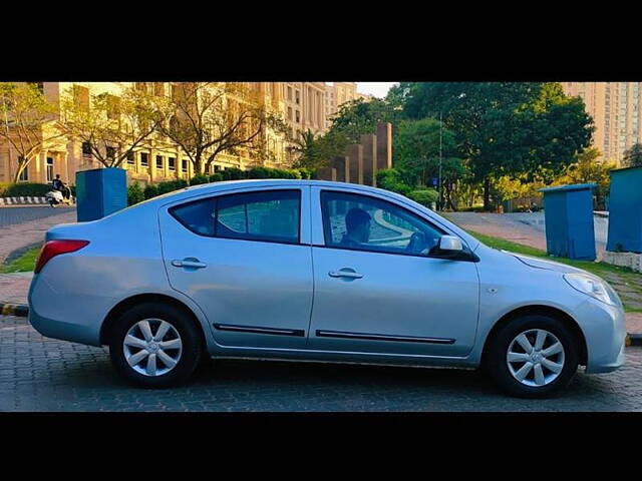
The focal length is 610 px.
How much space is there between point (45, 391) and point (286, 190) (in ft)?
8.26

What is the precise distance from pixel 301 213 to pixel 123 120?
1627 inches

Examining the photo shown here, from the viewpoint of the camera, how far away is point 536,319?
4.82m

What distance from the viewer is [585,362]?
489 centimetres

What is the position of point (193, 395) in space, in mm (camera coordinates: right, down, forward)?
(-1008, 1221, 4820)

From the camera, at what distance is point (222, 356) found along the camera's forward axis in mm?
5004

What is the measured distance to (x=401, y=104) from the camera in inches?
2438

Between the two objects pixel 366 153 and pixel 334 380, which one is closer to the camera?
pixel 334 380

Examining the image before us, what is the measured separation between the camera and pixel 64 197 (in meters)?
36.0

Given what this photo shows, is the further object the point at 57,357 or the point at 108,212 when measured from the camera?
the point at 108,212

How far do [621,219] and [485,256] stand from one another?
9722 mm

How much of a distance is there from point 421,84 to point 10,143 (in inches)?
1286

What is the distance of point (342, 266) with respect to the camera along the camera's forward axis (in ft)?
15.8

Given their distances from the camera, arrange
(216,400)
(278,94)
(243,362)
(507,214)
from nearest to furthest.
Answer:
(216,400)
(243,362)
(507,214)
(278,94)

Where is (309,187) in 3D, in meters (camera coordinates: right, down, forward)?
(-0.10, -0.44, 5.06)

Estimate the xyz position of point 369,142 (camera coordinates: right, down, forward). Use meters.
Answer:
(2.91, -5.85, 36.59)

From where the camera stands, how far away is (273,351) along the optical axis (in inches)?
194

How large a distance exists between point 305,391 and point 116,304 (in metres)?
1.67

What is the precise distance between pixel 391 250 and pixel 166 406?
2099 mm

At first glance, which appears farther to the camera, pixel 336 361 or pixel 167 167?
pixel 167 167

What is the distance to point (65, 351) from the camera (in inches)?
249

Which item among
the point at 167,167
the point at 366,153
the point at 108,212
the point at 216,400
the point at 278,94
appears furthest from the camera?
the point at 278,94

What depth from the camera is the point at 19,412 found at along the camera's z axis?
172 inches
